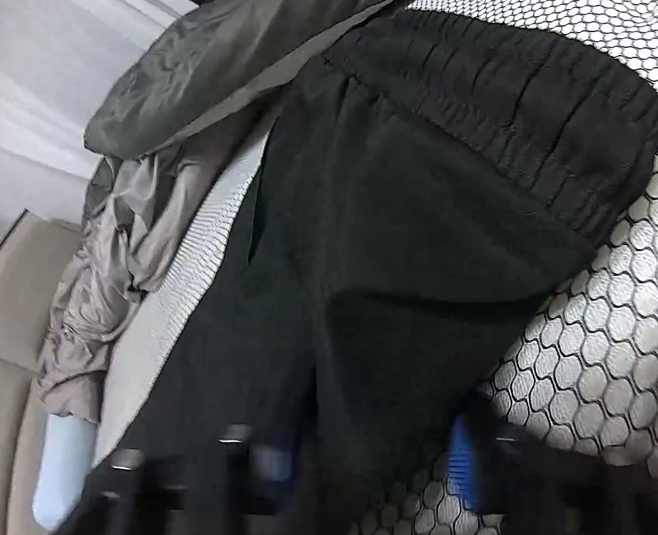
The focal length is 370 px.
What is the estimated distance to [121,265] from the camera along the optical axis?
770 mm

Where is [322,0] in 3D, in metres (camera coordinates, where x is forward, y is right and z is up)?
(0.383, -0.015, 0.336)

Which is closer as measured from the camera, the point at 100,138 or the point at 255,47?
the point at 255,47

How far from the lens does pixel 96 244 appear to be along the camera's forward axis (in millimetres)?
800

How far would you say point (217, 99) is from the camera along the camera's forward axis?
1.655 feet

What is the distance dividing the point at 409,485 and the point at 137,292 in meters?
0.84

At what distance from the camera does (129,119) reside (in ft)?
2.01

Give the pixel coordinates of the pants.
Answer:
(413, 229)

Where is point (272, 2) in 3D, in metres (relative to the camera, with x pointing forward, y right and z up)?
(0.392, -0.082, 0.343)

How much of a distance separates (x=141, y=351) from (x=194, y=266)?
25.8 centimetres

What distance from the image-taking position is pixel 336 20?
406mm

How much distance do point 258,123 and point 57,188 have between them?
199.1 centimetres

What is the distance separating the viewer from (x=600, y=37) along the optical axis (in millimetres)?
144

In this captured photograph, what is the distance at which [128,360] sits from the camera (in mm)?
744

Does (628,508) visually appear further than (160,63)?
No

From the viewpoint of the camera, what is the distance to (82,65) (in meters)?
1.45

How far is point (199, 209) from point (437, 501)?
27.52 inches
